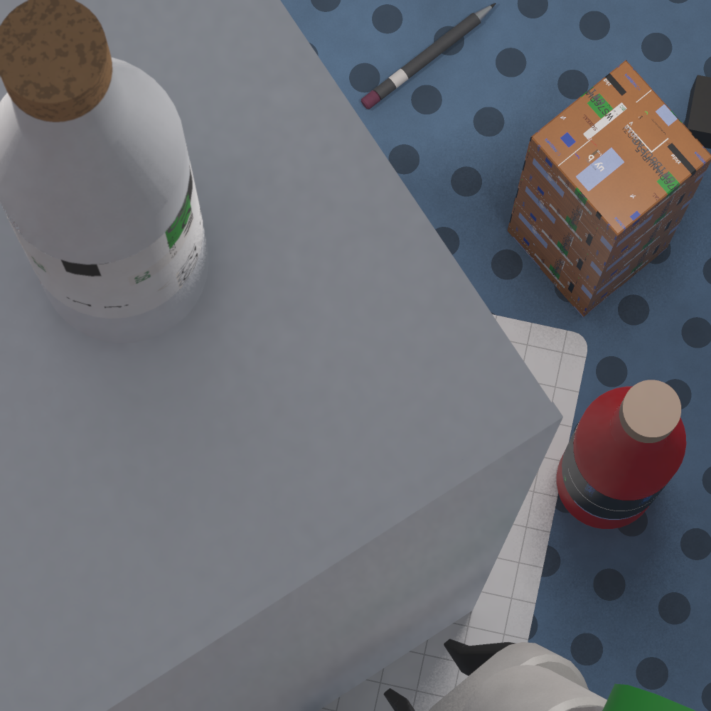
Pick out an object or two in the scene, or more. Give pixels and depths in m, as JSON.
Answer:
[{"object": "pen", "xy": [424, 57], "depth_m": 1.564}]

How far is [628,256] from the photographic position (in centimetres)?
144.8

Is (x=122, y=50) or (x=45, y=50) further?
(x=122, y=50)

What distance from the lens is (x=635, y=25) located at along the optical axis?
157.8 cm

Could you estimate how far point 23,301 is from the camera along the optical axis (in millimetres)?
892

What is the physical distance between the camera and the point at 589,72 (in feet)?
5.156

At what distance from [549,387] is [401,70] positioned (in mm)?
218

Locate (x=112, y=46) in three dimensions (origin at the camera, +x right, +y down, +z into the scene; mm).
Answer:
(-88, -112, 912)

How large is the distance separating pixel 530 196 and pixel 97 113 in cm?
77.3

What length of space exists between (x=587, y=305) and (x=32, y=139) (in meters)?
0.832

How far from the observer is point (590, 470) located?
4.517 ft

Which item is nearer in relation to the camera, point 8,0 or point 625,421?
point 8,0

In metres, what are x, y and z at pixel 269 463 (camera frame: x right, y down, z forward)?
(-0.030, 0.038, 0.881)

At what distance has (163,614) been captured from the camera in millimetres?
869

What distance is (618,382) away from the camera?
1531mm

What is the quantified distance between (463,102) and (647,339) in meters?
0.187

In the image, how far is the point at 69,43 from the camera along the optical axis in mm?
669

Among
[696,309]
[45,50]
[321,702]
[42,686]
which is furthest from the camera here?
[696,309]
